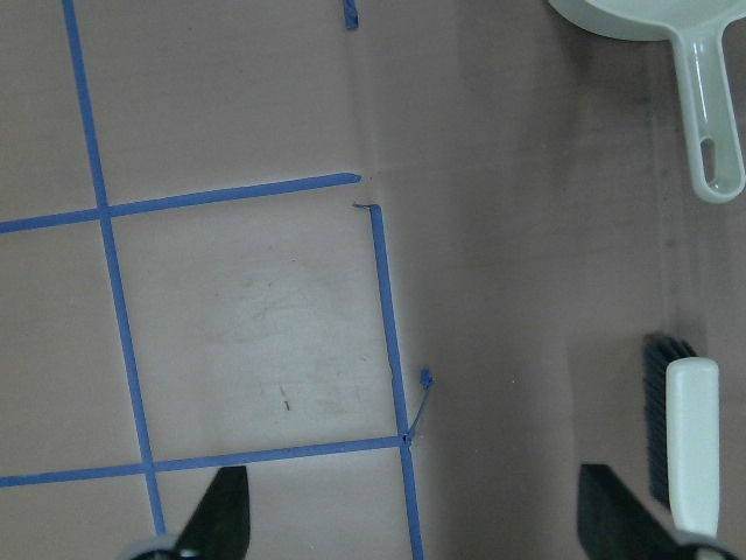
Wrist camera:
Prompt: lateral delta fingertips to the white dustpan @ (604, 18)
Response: right 6.5 inches

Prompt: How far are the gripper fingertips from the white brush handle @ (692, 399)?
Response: 13.8 inches

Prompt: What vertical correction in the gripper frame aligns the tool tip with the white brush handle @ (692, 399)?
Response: down 2.5 inches

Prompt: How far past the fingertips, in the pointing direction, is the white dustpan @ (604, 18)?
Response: 11.6 inches

